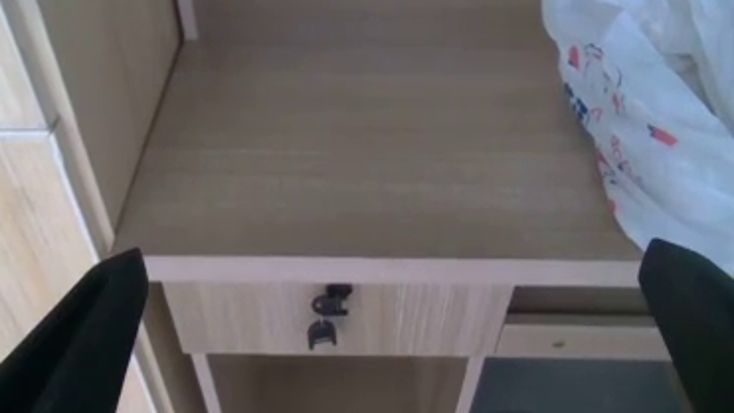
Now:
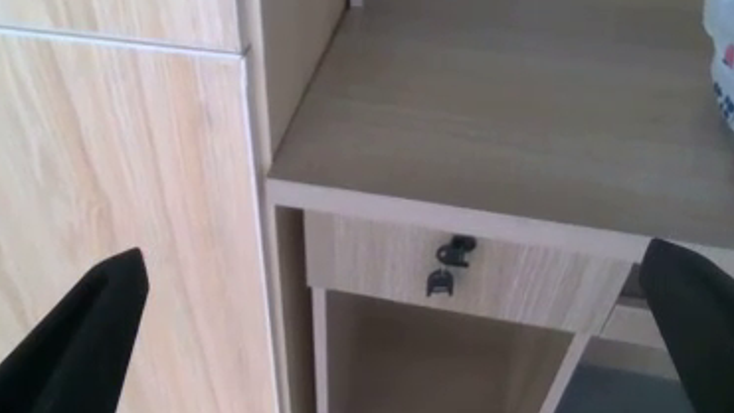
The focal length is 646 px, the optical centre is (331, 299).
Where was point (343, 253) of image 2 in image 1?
[214, 318]
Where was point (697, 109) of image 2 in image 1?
[551, 111]
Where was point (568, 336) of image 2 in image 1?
[463, 360]
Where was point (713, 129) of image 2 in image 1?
[570, 130]
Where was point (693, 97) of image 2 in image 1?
[546, 99]
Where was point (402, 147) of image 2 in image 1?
[258, 195]
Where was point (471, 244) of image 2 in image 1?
[347, 290]
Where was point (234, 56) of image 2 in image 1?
[40, 133]
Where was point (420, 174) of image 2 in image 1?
[281, 224]
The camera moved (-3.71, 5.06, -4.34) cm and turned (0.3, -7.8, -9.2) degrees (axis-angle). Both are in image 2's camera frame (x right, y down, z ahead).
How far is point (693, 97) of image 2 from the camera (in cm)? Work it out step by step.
In image 1: (546, 99)
Lens distortion: small
With the camera's turn undone = (546, 99) rotated by (-0.3, 7.8, 9.2) degrees = (680, 137)
Shift in y = 137 − 97 = 40 px
Pixels from centre = 137 − 299 = -162 px
Depth = (focal length × move down − pixels from centre × move ahead) / shift = (646 × 5.06 − (-162) × (-4.34)) / 40 = (3268.76 − 703.08) / 40 = 2565.68 / 40 = 64.1 cm
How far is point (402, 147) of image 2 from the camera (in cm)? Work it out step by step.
In image 1: (258, 195)
Lens distortion: small
With the camera's turn undone = (258, 195) rotated by (-0.3, 7.8, 9.2) degrees = (363, 196)
Shift in y = 196 − 147 = 49 px
Pixels from centre = 196 − 299 = -103 px
Depth = (focal length × move down − pixels from centre × move ahead) / shift = (646 × 5.06 − (-103) × (-4.34)) / 49 = (3268.76 − 447.02) / 49 = 2821.74 / 49 = 57.6 cm
